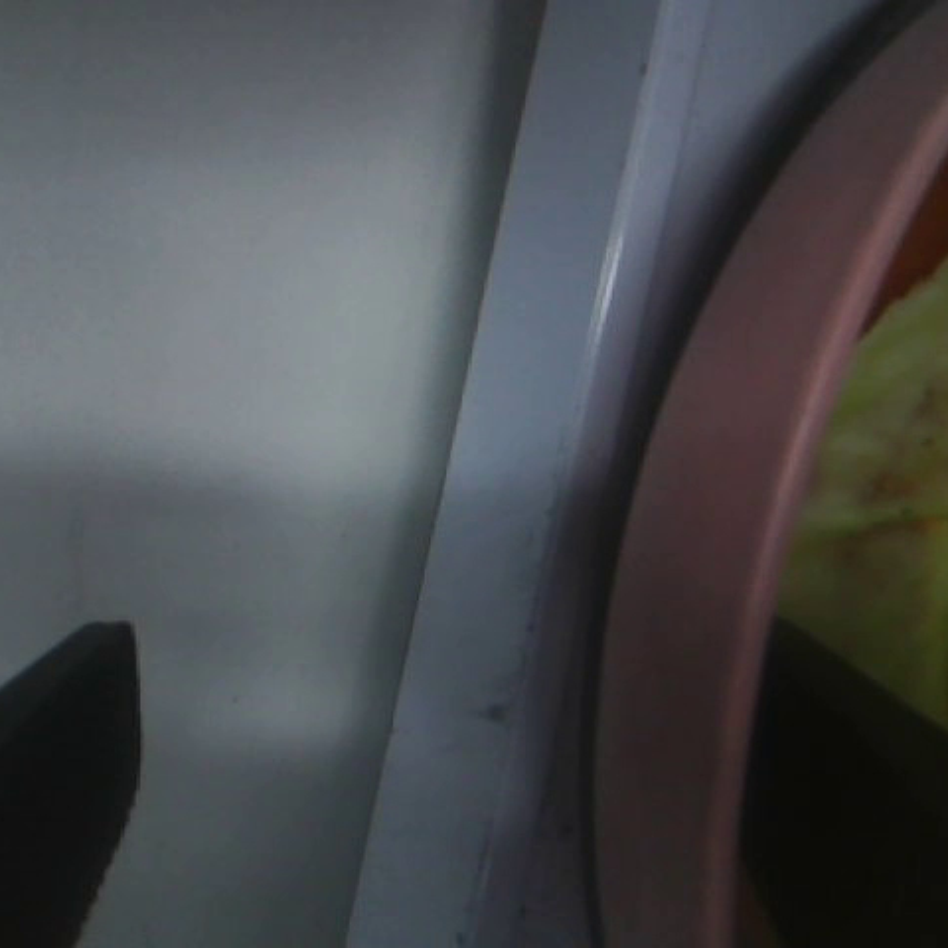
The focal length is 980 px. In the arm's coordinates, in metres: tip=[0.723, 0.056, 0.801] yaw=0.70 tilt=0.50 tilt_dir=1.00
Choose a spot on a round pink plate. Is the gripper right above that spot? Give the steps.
Round pink plate: at (698, 595)
Where the gripper would land: (284, 563)
Offset right in the picture ≈ 0.011 m
Offset up in the picture ≈ 0.022 m (measured in the arm's xy plane; from this camera angle, the point appears below the landing spot)
Picture right, in the arm's axes = (cos(yaw), sin(yaw)) = (cos(0.70), sin(0.70)) = (0.765, 0.644)
Picture up, in the arm's axes = (-sin(yaw), cos(yaw)) = (-0.644, 0.765)
Move = offset right × picture right + offset up × picture up = 0.011 × (0.765, 0.644) + 0.022 × (-0.644, 0.765) = (-0.006, 0.024) m
Goal = tip + move = (0.723, 0.056) + (-0.006, 0.024) = (0.717, 0.080) m
Length of the move = √((-0.006)² + 0.024²) = 0.025 m
Lined up (within 0.02 m)? 0.025 ≥ 0.02, so no
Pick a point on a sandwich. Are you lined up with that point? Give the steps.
Sandwich: at (945, 476)
Where the gripper would land: (284, 563)
Offset right in the picture ≈ 0.051 m
Offset up in the picture ≈ 0.029 m
Picture right, in the arm's axes = (cos(yaw), sin(yaw)) = (cos(0.70), sin(0.70)) = (0.765, 0.644)
Picture up, in the arm's axes = (-sin(yaw), cos(yaw)) = (-0.644, 0.765)
Move = offset right × picture right + offset up × picture up = 0.051 × (0.765, 0.644) + 0.029 × (-0.644, 0.765) = (0.020, 0.055) m
Goal = tip + move = (0.723, 0.056) + (0.020, 0.055) = (0.743, 0.111) m
Length of the move = √(0.020² + 0.055²) = 0.059 m
Lined up (within 0.02 m)? 0.059 ≥ 0.02, so no
